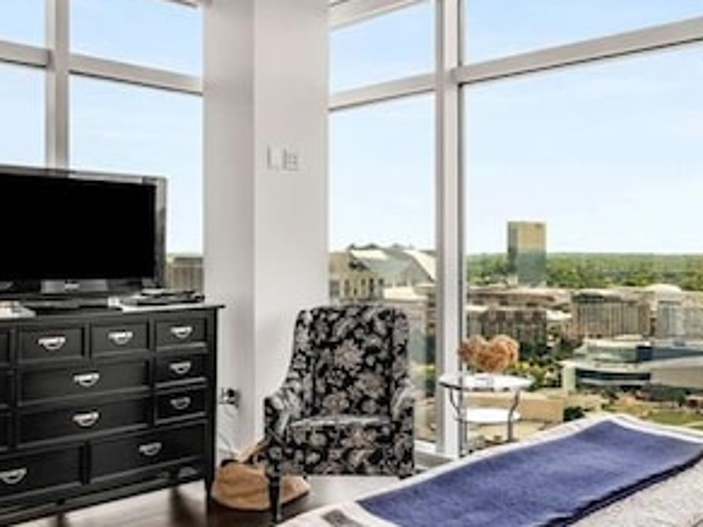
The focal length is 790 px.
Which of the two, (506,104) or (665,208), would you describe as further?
(506,104)

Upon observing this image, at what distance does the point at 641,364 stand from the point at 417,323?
144 centimetres

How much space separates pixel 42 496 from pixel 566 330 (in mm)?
2691

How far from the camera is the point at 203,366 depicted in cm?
414

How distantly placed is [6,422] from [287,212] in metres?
1.87

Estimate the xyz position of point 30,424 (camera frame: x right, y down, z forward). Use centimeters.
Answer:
(-140, 71, 359)

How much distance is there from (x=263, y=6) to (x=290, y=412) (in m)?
2.34

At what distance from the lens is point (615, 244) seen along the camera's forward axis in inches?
156

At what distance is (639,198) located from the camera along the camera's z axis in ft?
12.7

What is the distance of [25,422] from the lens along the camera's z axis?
358 cm

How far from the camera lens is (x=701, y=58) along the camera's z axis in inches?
142

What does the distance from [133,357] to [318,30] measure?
7.51 feet

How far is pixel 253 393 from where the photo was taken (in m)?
4.51

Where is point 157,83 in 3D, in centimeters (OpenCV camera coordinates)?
(-113, -107, 477)

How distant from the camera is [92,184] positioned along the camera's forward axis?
4015 millimetres

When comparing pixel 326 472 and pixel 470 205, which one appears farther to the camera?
pixel 470 205

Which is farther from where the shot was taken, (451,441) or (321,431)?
(451,441)

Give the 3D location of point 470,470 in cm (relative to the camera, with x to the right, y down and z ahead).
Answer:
(32, 55, 208)

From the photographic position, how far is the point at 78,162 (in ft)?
14.8

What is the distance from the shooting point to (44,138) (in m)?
4.44

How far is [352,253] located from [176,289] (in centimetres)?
112
